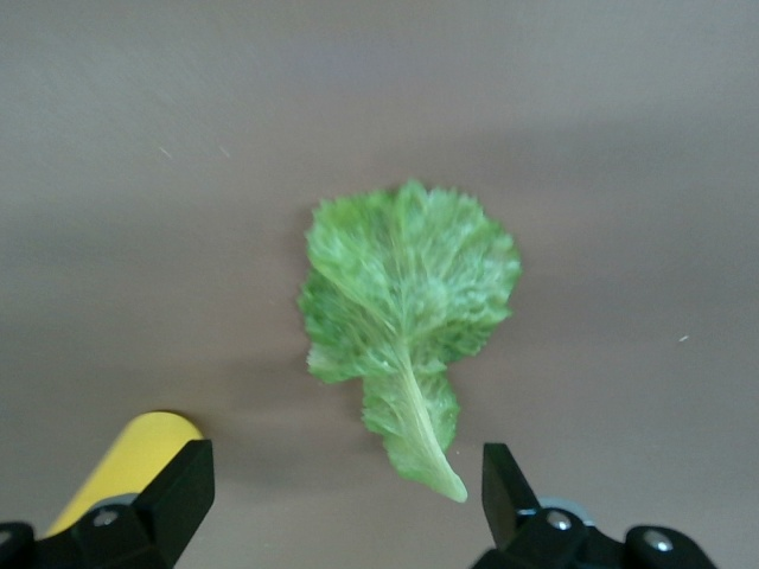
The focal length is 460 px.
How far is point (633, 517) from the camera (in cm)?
32.2
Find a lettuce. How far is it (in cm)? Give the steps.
Location: (415, 273)
Edges: (371, 431), (428, 191)
Size in the image = √((428 − 371)² + (431 − 191)²) = 247 px
True size ≈ 13.7 cm
Depth = focal length × true size ÷ size in the image = 460 × 13.7 ÷ 247 = 25.5 cm
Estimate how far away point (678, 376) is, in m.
0.280
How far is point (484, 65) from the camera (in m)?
0.214
